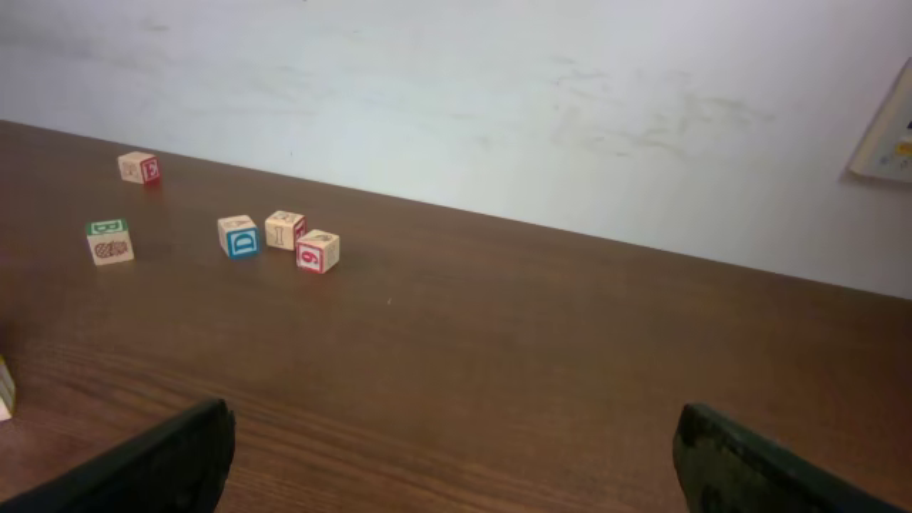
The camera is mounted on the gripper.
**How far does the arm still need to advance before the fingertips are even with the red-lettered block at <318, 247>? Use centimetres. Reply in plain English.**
The forward offset of the red-lettered block at <318, 247> from the gripper's fingertips along the gripper's pointing direction is 33.6 centimetres.

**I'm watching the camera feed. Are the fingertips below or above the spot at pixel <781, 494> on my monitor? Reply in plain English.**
The fingertips appear above the spot at pixel <781, 494> in the 2D image.

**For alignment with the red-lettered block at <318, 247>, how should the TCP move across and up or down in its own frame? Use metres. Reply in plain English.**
The in-plane displacement from the gripper axis to the red-lettered block at <318, 247> amounts to 0.131 metres to the left and 0.107 metres down.

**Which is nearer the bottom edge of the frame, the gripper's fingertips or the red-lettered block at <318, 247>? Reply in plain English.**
The gripper's fingertips are nearer the bottom of the frame than the red-lettered block at <318, 247>.

